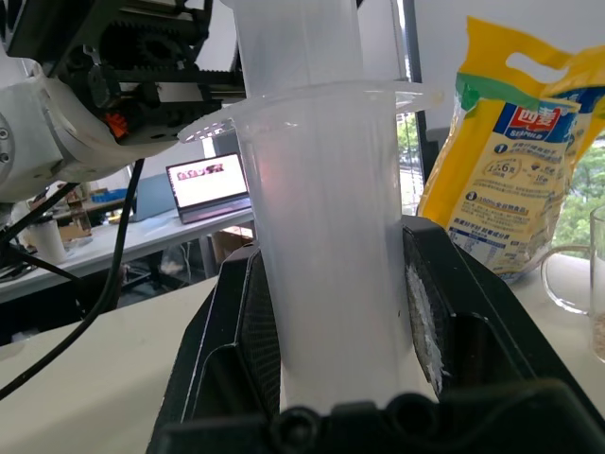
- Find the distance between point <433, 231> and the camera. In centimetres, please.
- Close to 8.0 cm.
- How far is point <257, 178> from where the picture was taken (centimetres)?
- Point <257, 178> sits about 7.8 cm away.
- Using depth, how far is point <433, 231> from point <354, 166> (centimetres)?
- That's roughly 2.3 cm.
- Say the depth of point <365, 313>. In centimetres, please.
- 7.8 cm, roughly.
